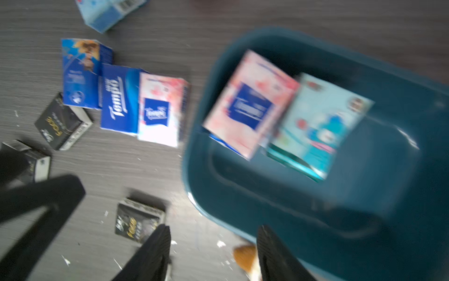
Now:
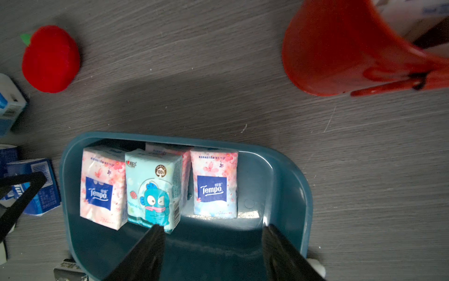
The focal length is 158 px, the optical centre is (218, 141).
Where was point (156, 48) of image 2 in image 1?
out of view
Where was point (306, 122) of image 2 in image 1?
out of view
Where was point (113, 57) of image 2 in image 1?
out of view
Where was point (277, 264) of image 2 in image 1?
on the gripper
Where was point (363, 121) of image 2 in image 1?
out of view
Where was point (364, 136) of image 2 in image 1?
out of view
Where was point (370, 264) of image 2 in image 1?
out of view
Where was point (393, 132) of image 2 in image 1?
out of view
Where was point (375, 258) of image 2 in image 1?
out of view
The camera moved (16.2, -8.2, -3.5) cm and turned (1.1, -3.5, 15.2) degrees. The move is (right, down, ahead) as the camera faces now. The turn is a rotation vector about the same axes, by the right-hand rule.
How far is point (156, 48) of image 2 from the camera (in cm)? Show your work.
In image 1: out of view, so can't triangulate
Depth ≈ 19.1 cm
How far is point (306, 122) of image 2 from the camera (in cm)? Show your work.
In image 1: out of view, so can't triangulate
Depth ≈ 17.5 cm
